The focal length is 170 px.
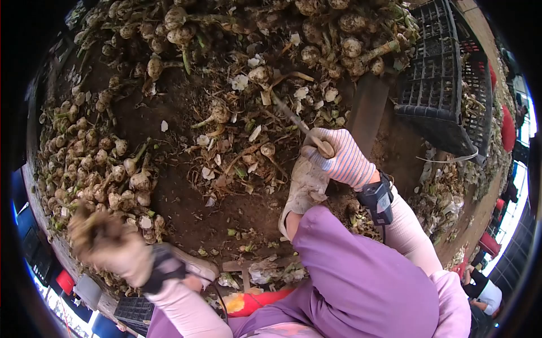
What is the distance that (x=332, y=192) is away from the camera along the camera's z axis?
18.22 inches

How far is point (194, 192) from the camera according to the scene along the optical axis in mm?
428

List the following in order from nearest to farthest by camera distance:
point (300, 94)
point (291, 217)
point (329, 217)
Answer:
point (329, 217) < point (300, 94) < point (291, 217)

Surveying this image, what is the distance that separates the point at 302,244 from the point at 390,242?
16.3 centimetres

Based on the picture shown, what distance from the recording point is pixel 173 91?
335mm

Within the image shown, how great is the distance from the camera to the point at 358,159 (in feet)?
0.777

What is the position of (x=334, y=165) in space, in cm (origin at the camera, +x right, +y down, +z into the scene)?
(8.3, -1.6, 23.8)

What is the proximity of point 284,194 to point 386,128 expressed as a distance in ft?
1.109

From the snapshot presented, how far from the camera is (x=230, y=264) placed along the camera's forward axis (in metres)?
0.469

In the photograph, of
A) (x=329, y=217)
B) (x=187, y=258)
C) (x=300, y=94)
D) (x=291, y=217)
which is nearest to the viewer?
(x=329, y=217)

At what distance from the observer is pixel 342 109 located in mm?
366

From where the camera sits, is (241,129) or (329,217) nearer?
(329,217)

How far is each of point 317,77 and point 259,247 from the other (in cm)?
49.4

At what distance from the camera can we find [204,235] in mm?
465

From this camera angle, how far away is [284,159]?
414 mm

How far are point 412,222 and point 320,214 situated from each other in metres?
0.171

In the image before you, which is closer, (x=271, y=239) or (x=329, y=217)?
(x=329, y=217)

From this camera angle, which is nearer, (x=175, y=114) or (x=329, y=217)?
(x=329, y=217)

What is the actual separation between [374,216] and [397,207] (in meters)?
0.061

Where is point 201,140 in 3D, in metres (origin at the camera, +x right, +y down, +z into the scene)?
(-0.179, -0.085, 0.380)

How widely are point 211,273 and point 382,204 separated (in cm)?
51.8

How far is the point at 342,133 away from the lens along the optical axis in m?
0.237

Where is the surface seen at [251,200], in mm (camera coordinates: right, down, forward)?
(-67, 63, 446)
